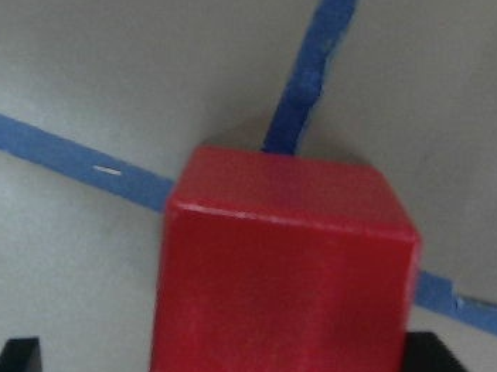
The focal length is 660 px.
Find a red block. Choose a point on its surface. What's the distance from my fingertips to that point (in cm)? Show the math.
Where the fingertips would meet: at (217, 355), depth ≈ 16.0 cm
Red block: at (289, 259), depth ≈ 12.5 cm
Ahead = object depth - fingertip depth = 12.5 - 16.0 = -3.5 cm
Right of the fingertips ≈ 1.1 cm
Down from the fingertips ≈ -3.1 cm
Distance = √(ahead² + right² + down²) = √((-3.5)² + 1.1² + (-3.1)²) = 4.8 cm
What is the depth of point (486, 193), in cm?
16.7
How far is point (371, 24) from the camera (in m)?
0.163
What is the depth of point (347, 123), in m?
0.169
